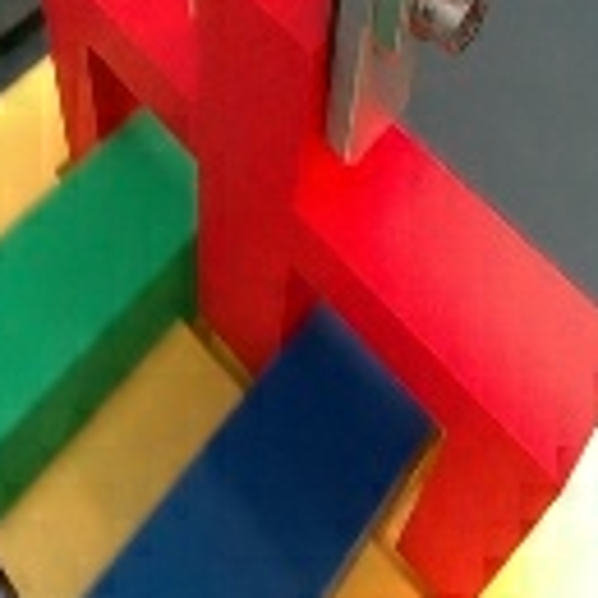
**Question:** Which is farther from the spot the photo was taken from, pixel column 416, row 154 or pixel column 213, row 310?
**Answer:** Comparing how far pixel column 416, row 154 and pixel column 213, row 310 are from the camera, the farther is pixel column 213, row 310.

**Question:** Which of these is closer to the viewer: the green block at column 43, row 296 or pixel column 531, row 195?
**Answer:** Between the green block at column 43, row 296 and pixel column 531, row 195, the one closer to the camera is the green block at column 43, row 296.

**Question:** delta depth pixel column 98, row 204 vs pixel column 342, row 503?
**Answer:** Seen from the camera, pixel column 98, row 204 lies further off than pixel column 342, row 503 by about 29 mm.

**Question:** From the camera, how far is the blue block at column 250, row 545?
**Answer:** The estimated depth of the blue block at column 250, row 545 from the camera is 163 mm.

**Question:** What depth does the camera see pixel column 71, row 315 at?
**Answer:** Seen from the camera, pixel column 71, row 315 lies at a depth of 183 mm.

